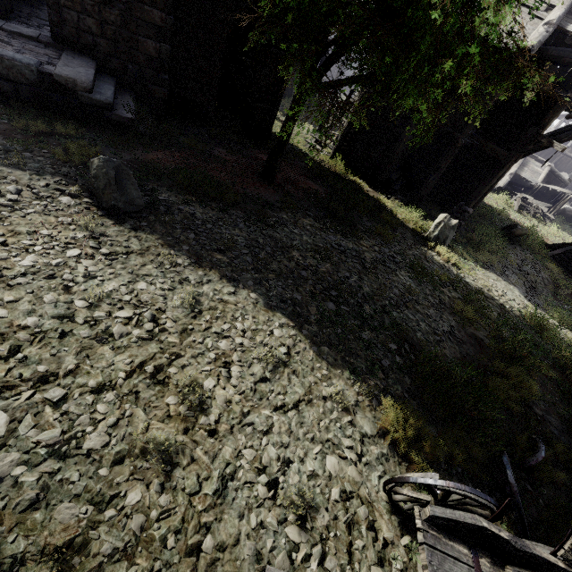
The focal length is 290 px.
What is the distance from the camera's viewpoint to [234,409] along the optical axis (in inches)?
149

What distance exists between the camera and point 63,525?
8.05ft

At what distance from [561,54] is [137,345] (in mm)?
18419

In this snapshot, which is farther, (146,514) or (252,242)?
(252,242)

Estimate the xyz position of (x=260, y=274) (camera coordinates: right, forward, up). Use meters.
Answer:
(-0.55, 6.18, 0.24)

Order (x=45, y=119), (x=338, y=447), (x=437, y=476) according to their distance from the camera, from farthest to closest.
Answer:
(x=45, y=119) > (x=338, y=447) > (x=437, y=476)

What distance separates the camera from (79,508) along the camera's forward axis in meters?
2.54

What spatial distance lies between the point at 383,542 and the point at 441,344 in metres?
4.90

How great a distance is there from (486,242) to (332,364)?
15268 mm

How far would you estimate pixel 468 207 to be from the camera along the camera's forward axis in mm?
13430

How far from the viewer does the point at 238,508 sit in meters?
3.03

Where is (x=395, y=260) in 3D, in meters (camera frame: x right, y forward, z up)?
(3.66, 9.56, 0.85)

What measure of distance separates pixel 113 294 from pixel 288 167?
1006 cm

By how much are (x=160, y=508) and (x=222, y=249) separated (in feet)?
15.1

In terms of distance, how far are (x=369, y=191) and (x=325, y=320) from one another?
424 inches

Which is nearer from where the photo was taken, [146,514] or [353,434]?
[146,514]

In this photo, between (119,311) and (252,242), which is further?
(252,242)

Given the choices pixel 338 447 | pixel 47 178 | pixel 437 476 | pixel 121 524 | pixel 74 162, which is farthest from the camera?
pixel 74 162

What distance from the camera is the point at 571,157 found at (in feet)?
114

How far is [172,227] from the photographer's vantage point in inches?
244

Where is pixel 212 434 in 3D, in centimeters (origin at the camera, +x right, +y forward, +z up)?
(-89, 346, -180)

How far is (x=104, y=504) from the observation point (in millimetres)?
2646

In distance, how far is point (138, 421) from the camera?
3.25 metres
